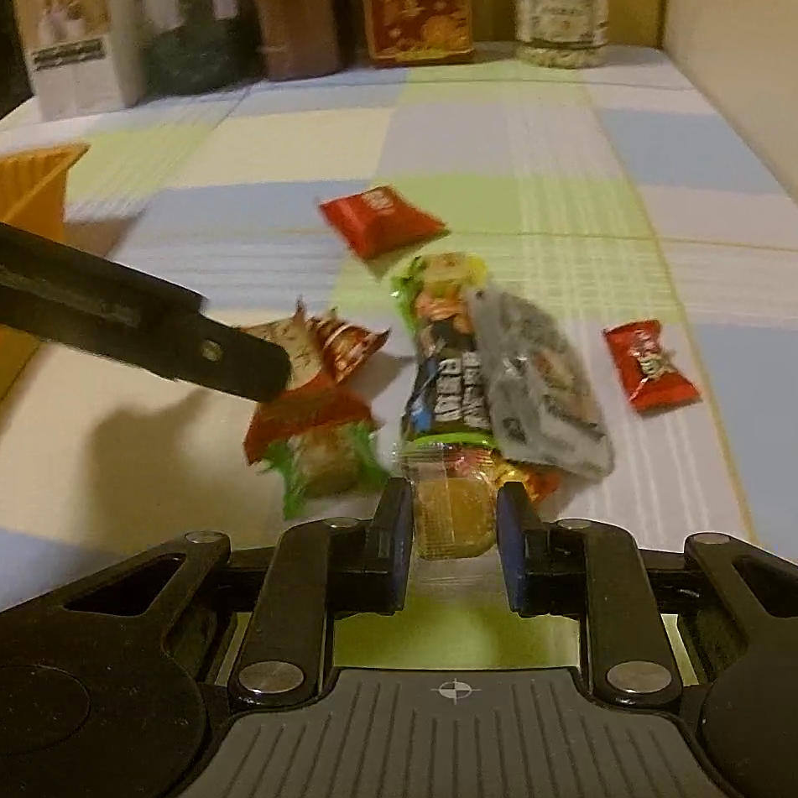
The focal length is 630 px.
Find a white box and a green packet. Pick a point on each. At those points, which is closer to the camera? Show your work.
White box: pixel (80, 5), depth ≈ 51.4 cm
Green packet: pixel (331, 460), depth ≈ 21.8 cm
Comparison: 21.8 < 51.4
Closer: green packet
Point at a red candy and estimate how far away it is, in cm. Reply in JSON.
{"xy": [649, 376], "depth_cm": 24.7}
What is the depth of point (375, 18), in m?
0.579
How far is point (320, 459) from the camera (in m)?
0.218
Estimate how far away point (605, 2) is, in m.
0.565
